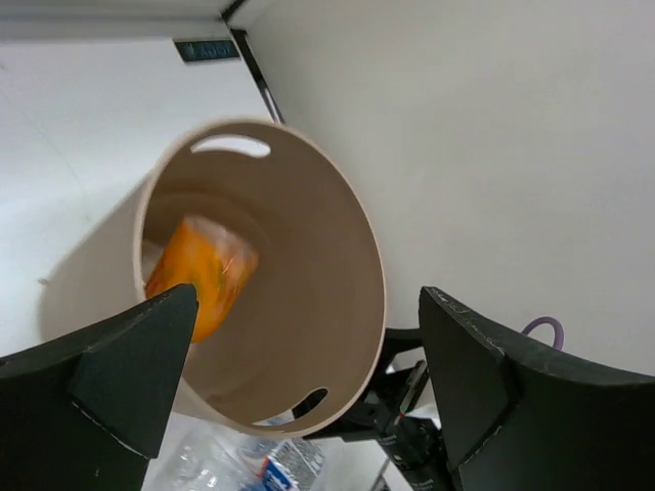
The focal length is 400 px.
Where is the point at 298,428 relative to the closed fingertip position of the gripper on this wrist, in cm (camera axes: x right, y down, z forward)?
(-0.7, 8.4, 7.6)

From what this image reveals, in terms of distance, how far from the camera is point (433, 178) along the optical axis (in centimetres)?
60.3

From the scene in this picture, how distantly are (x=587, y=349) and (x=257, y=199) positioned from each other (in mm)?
533

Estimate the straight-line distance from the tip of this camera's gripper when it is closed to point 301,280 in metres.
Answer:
0.200

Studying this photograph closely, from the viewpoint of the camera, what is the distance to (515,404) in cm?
7.5

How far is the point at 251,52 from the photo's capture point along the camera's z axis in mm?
683

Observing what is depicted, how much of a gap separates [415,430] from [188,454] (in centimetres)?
23.1

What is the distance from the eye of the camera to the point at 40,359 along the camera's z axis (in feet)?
0.255

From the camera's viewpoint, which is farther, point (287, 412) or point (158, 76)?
point (158, 76)

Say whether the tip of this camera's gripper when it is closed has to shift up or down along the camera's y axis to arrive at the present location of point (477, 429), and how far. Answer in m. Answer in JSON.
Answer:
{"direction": "down", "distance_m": 0.025}

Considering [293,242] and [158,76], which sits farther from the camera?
[158,76]

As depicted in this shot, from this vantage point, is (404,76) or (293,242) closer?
(293,242)

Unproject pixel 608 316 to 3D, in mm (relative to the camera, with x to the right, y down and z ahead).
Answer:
(392, 91, 540)

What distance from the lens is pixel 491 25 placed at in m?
0.483

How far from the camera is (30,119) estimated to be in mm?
374

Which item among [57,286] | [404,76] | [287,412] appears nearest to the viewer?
[287,412]

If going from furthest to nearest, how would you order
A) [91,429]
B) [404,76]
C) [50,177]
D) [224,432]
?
[404,76], [224,432], [50,177], [91,429]

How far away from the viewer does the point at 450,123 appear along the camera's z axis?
55.7 centimetres

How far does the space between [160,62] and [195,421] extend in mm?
424

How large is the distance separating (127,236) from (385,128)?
498mm

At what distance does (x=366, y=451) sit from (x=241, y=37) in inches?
27.04

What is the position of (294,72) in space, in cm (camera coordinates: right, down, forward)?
(-4.2, -29.3, 66.0)

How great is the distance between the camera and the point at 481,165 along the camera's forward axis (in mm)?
557

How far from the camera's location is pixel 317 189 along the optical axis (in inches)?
12.31

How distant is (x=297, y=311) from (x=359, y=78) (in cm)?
41.3

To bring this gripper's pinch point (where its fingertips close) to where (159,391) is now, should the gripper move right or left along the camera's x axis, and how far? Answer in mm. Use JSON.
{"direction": "left", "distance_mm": 42}

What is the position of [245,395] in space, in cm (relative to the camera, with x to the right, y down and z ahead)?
(-5.7, 11.1, 30.6)
